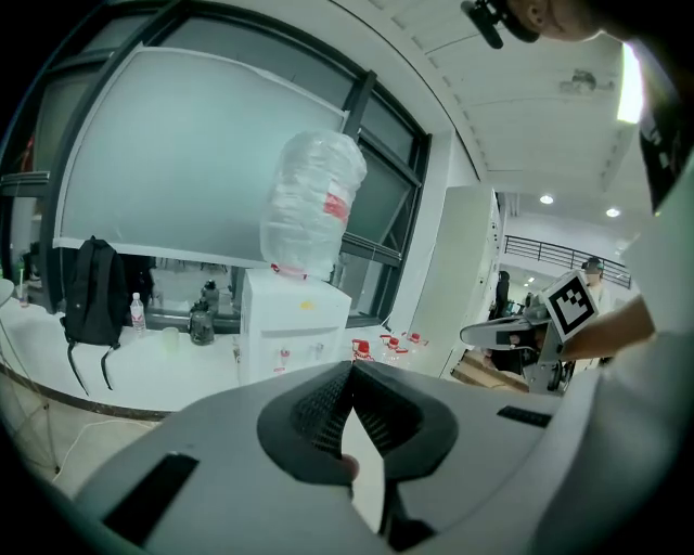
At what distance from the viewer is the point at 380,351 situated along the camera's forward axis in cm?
102.0

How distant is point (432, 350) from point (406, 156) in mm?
1936

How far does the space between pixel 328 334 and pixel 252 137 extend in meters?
1.09

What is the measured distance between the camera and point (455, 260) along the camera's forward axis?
1.18 metres

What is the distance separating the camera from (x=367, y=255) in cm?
128.9

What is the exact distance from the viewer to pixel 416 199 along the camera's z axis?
1.48 metres

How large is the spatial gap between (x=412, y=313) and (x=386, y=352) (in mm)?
548

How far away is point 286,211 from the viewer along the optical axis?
393 mm

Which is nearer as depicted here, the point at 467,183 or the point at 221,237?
the point at 221,237

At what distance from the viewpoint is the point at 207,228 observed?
2.265 feet

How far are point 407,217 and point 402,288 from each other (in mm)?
711

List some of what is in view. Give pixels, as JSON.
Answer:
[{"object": "upturned clear bottle", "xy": [312, 199]}]

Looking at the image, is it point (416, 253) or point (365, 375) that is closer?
point (365, 375)

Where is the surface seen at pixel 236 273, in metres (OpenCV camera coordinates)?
(-0.746, -0.029, 0.969)

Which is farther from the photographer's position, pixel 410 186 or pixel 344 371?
pixel 410 186

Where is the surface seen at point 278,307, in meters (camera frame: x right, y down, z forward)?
(-0.174, 0.072, 0.380)

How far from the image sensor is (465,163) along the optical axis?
1.49 meters

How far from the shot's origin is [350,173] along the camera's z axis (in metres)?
0.44
